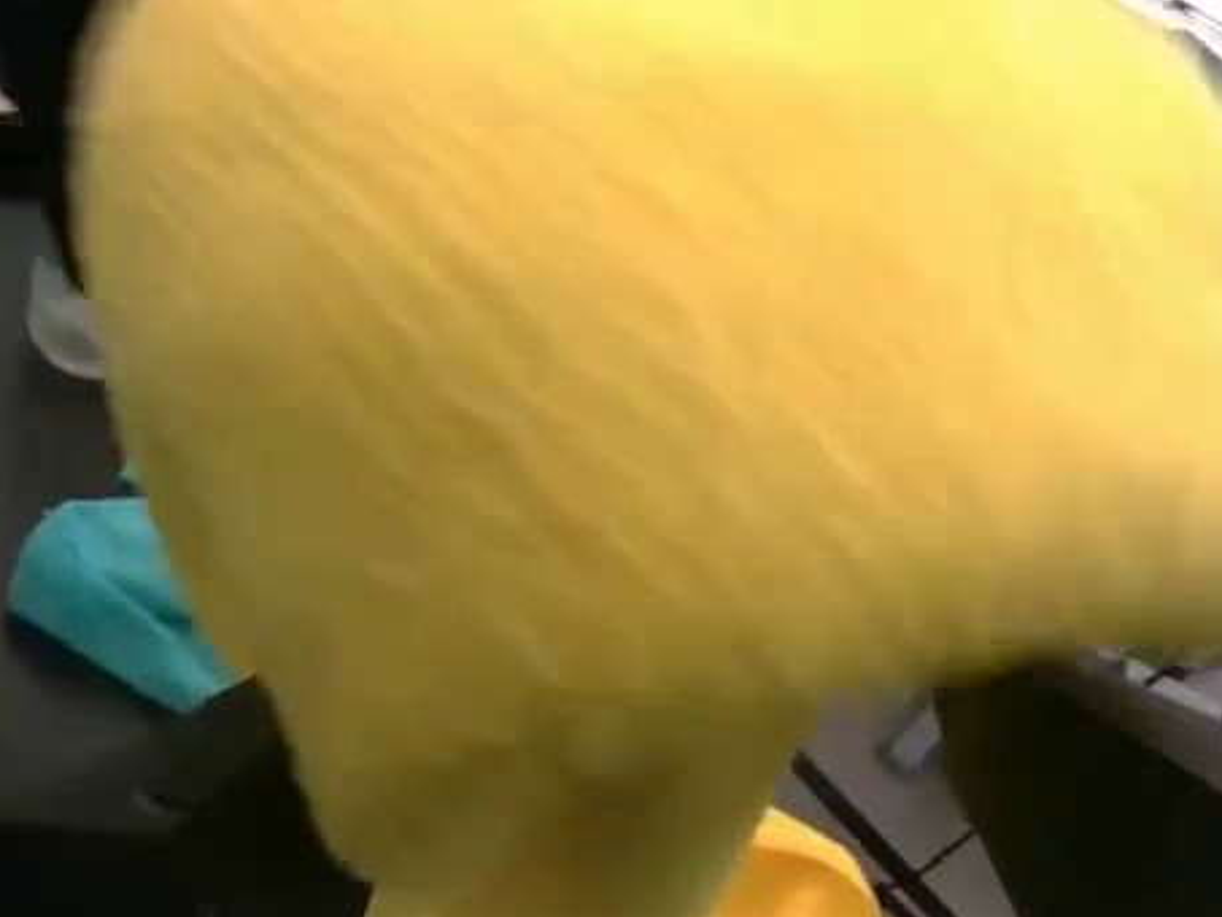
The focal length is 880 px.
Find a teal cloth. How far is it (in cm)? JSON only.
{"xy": [95, 589], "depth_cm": 37.6}
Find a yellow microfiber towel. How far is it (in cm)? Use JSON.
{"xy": [724, 373], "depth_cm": 6.1}
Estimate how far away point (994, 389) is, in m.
0.06
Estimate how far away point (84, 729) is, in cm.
37.0
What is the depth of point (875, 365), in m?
0.06
